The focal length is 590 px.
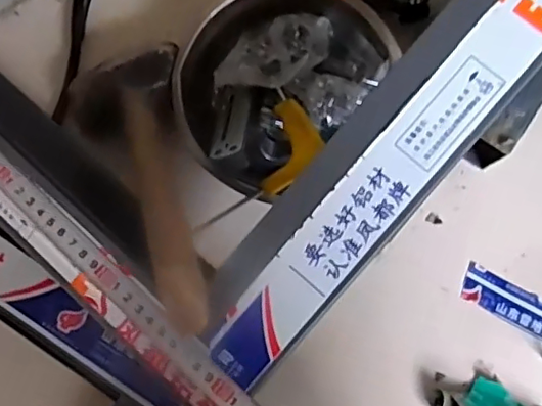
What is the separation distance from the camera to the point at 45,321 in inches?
16.20

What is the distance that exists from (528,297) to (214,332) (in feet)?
0.984

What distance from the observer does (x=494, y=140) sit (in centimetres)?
47.3

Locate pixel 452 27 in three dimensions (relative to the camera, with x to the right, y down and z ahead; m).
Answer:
(0.107, -0.105, 0.354)

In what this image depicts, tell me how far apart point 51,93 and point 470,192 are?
14.95 inches

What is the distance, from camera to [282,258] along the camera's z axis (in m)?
0.356

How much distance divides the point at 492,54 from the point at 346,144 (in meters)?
0.100

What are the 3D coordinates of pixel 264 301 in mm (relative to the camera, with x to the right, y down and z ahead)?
(-5, 59, 355)

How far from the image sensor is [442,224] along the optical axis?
52.0cm

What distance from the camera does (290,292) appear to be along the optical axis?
0.355m

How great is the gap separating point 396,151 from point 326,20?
18.9cm

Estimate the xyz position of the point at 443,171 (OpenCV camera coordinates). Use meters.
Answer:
(0.101, -0.019, 0.352)

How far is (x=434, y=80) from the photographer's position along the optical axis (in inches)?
13.95

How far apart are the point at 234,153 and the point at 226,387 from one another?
0.554ft

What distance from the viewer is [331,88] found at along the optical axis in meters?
0.476

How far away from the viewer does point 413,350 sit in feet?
1.644

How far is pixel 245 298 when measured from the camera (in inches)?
14.01

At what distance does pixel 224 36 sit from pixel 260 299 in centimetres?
24.0
